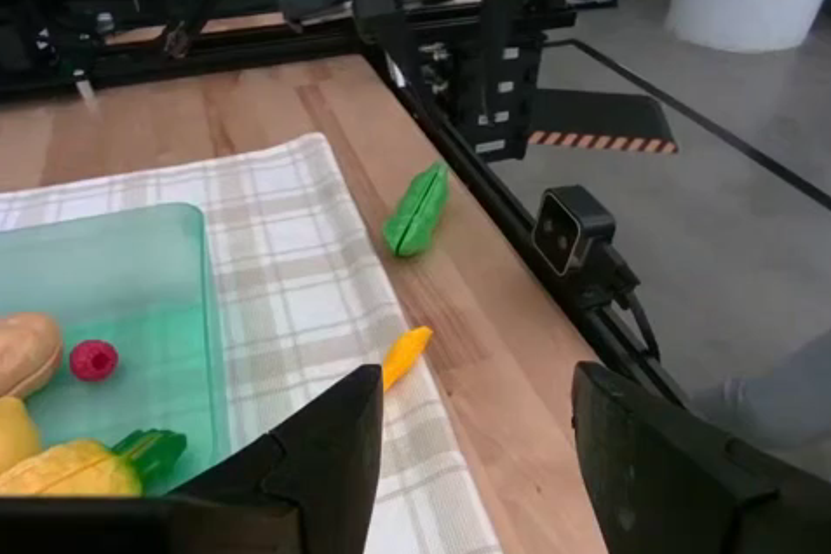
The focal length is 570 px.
The side offset from the fingertips to the small red berry works out to 0.184 m left.
